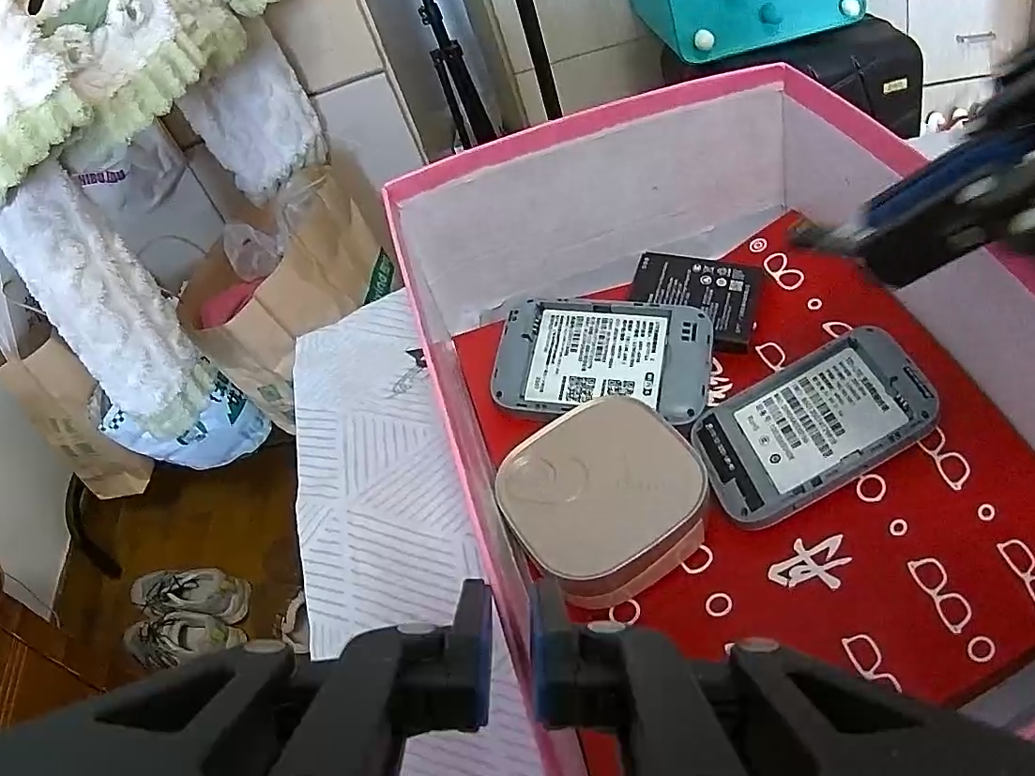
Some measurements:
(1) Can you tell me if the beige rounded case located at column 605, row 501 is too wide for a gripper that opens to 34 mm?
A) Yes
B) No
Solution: A) Yes
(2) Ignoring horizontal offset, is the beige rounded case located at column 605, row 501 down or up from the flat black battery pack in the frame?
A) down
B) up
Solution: A) down
